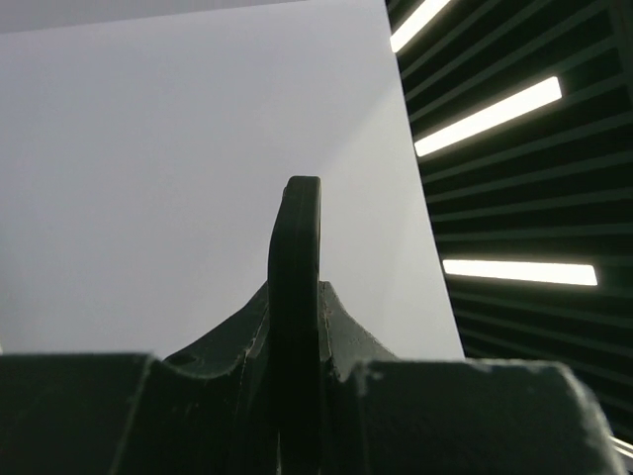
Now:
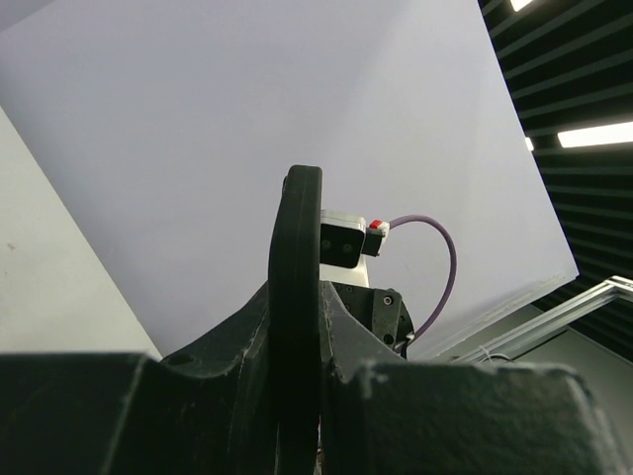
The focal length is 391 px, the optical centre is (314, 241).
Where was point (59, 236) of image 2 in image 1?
out of view
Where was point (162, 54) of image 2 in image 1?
[129, 111]
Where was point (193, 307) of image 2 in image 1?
hidden
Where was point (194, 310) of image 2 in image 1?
hidden
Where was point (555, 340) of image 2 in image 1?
hidden
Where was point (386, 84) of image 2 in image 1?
[333, 189]
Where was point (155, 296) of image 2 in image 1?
hidden
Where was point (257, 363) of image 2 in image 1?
on the gripper
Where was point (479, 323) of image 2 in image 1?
hidden
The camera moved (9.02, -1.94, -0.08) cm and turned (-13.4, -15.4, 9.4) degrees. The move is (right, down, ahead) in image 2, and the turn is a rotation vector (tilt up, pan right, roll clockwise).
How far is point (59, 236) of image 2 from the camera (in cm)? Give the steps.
In image 1: out of view, so can't triangulate
Estimated depth ≈ 68.2 cm
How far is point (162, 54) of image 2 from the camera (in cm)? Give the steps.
In image 1: (129, 111)
Lens distortion: small
Without the rotation = (129, 111) rotated by (13.4, 15.4, -9.4) degrees = (208, 43)
Parallax in x = 208 - 162 = 46 px
Pixels from centre = 208 - 314 = -106 px
Depth = (focal length * move right - pixels from centre * move ahead) / parallax = (391 * 9.02 - (-106) * (-0.08)) / 46 = (3526.82 - 8.48) / 46 = 3518.34 / 46 = 76.5 cm
